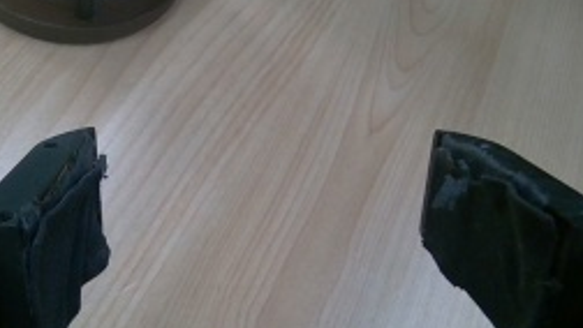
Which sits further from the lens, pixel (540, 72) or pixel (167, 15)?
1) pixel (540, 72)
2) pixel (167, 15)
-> 1
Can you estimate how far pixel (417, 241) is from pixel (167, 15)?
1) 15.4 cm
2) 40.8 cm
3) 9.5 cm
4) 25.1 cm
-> 1
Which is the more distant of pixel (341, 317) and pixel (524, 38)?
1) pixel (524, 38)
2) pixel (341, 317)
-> 1
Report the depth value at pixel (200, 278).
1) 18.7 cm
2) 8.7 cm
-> 1
